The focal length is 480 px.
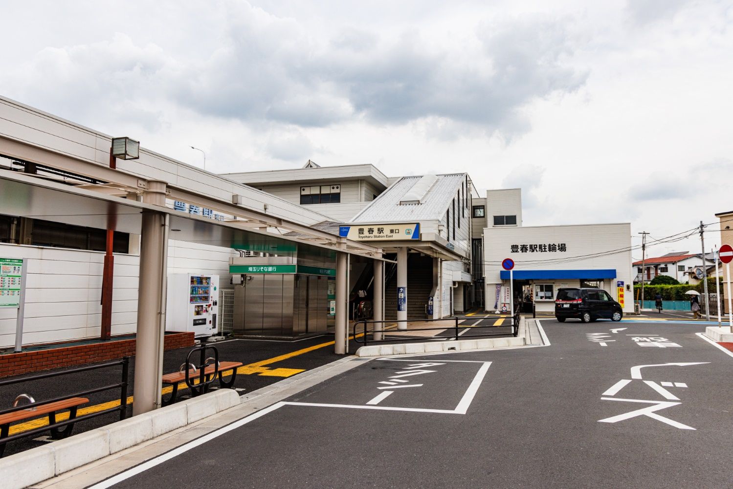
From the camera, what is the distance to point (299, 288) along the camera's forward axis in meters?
18.2

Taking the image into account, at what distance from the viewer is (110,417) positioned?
697 cm

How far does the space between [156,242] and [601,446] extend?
6036 millimetres

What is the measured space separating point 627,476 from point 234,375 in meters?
6.40

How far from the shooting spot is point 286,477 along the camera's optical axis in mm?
4621

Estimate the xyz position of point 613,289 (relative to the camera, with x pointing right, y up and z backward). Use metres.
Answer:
(17.48, -3.20, -34.16)

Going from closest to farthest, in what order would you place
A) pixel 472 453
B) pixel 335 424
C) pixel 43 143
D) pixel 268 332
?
1. pixel 472 453
2. pixel 335 424
3. pixel 43 143
4. pixel 268 332

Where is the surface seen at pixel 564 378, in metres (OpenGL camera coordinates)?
(3.98, -2.69, -9.72)

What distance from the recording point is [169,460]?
5.11 metres

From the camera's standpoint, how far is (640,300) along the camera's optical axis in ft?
161

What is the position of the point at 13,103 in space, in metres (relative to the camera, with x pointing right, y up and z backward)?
(-8.29, 3.31, -11.33)

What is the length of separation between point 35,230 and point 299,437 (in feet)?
33.5

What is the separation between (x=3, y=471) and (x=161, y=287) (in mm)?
2693

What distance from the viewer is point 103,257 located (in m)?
13.9

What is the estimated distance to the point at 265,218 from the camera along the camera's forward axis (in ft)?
28.9

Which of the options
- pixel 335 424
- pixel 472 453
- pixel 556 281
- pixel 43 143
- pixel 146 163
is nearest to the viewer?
pixel 472 453

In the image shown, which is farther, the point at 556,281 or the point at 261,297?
the point at 556,281

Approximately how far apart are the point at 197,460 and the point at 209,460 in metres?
0.13

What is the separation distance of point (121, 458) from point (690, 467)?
588 centimetres

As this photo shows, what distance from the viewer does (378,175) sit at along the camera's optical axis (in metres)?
36.8

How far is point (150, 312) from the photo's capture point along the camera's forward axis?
6371mm

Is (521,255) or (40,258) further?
(521,255)

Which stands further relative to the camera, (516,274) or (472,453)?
(516,274)
